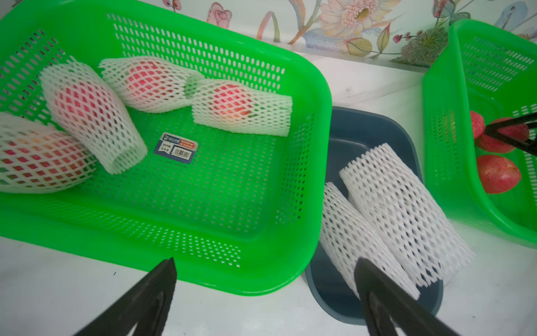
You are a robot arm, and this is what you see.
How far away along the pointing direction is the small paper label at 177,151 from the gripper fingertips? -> 0.189 m
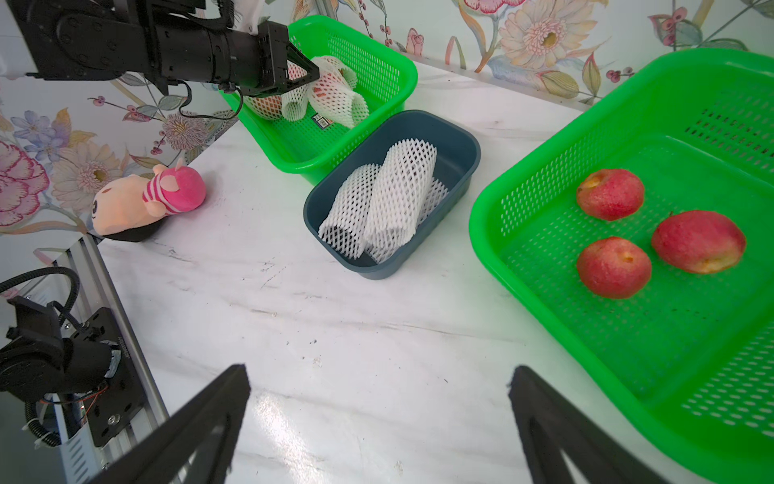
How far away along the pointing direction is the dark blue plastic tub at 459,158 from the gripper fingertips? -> 0.359 m
